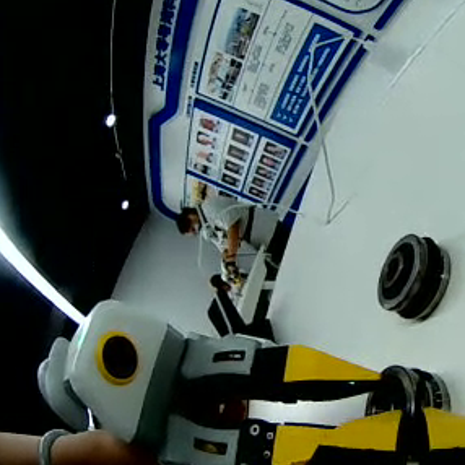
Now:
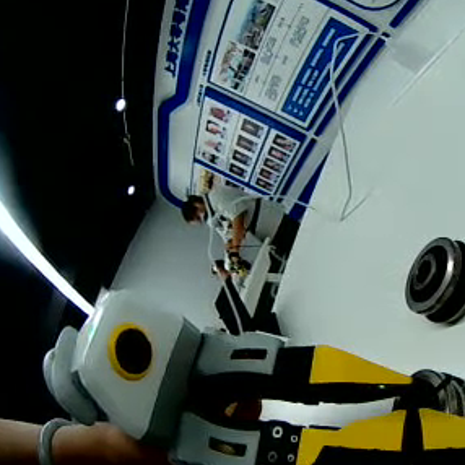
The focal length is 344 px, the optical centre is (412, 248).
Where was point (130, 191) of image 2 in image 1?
[125, 205]
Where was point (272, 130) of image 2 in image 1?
[262, 138]
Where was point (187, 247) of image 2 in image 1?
[184, 259]
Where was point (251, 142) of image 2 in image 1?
[242, 151]
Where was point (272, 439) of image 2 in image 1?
[250, 437]
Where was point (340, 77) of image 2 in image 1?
[327, 82]
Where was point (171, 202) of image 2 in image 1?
[165, 215]
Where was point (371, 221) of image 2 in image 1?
[353, 224]
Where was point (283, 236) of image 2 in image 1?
[277, 243]
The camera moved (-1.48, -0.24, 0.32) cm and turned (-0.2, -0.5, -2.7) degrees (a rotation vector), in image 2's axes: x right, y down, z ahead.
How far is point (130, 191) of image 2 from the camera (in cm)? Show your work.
Match in image 1: (125, 205)
Lens distortion: too large to triangulate
Estimated depth ≈ 302.5 cm
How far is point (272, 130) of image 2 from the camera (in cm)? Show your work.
Match in image 1: (262, 138)
Lens distortion: too large to triangulate
Estimated depth ≈ 277.4 cm
